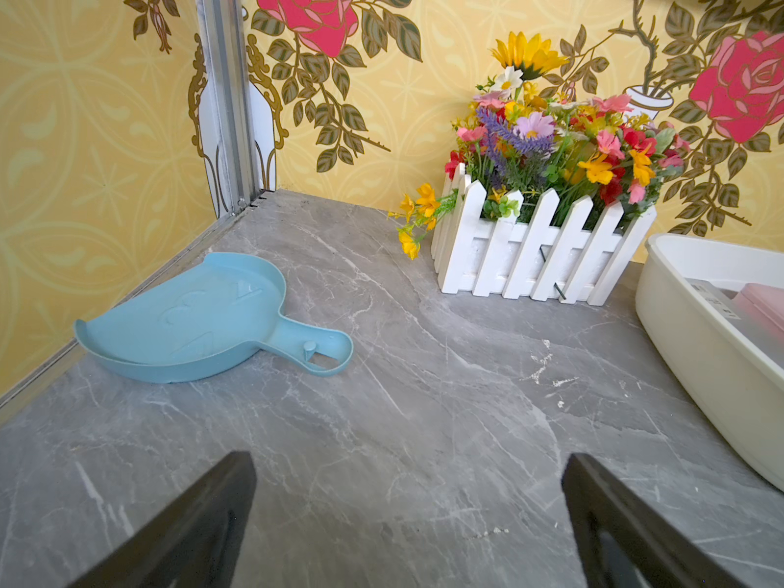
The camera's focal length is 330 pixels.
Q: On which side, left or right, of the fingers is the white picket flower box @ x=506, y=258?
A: Right.
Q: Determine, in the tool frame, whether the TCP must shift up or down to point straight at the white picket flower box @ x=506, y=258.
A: Down.
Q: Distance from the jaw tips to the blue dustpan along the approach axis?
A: Roughly 15.4 centimeters.
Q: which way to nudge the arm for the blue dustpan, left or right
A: Left.
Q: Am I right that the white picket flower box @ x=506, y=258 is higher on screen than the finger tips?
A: Yep.
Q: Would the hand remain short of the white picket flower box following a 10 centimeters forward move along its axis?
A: Yep.
